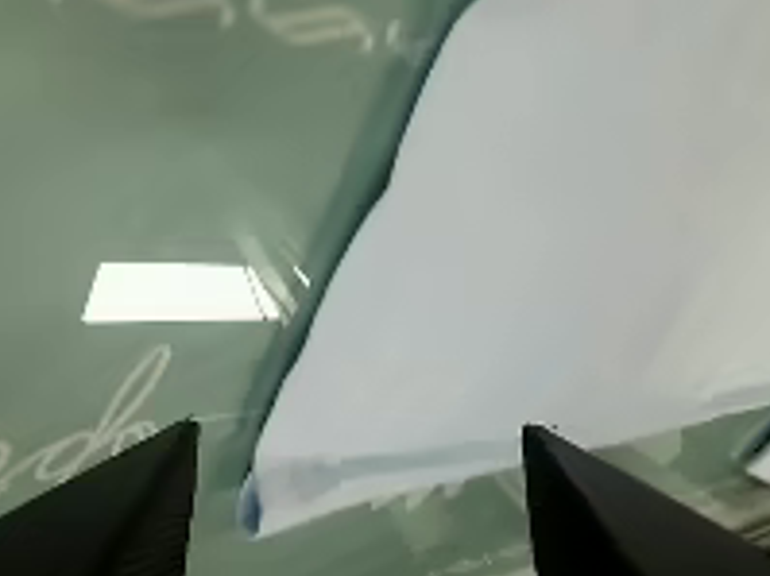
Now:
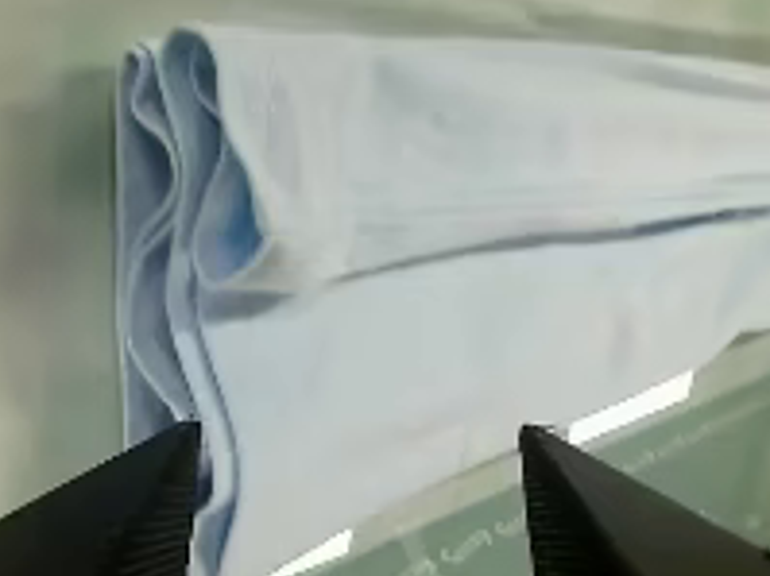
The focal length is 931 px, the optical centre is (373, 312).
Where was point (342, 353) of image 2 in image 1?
out of view
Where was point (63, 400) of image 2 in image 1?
out of view
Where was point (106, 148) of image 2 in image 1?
out of view
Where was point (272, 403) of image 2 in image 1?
out of view
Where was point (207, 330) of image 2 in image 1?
out of view
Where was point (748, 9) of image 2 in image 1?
out of view
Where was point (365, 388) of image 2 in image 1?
out of view
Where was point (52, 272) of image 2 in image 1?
out of view
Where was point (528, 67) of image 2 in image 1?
out of view
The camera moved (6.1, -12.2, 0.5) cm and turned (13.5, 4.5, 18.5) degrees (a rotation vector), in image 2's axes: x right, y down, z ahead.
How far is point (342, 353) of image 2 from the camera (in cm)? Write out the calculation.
Same point in image 1: out of view, so can't triangulate
Depth ≈ 26.6 cm
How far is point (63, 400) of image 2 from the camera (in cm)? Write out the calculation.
Same point in image 1: out of view, so can't triangulate
Depth ≈ 20.3 cm
